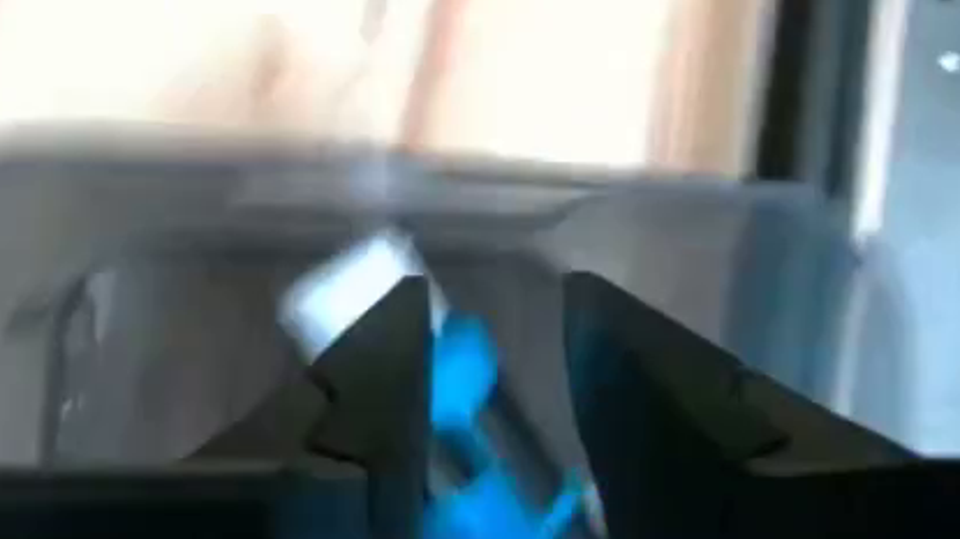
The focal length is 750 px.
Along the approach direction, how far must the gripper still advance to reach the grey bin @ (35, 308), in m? 0.034 m.
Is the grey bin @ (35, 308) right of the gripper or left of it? Left, as far as I can tell.
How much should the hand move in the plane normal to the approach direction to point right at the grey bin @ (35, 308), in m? It's 0.091 m left and 0.022 m down.
